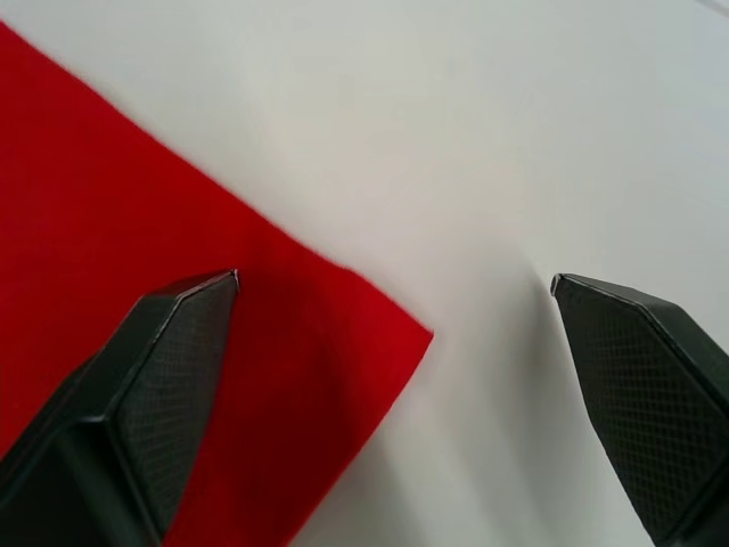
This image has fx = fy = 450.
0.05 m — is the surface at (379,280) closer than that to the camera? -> No
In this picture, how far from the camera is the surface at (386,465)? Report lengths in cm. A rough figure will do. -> Around 10 cm.
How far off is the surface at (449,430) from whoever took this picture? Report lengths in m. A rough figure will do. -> It's about 0.10 m away.
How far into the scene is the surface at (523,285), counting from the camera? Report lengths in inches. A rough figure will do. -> Approximately 4 in.
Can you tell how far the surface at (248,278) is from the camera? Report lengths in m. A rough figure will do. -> Somewhere near 0.10 m.
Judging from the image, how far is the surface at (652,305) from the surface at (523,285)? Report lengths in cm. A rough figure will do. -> It comes to 4 cm.
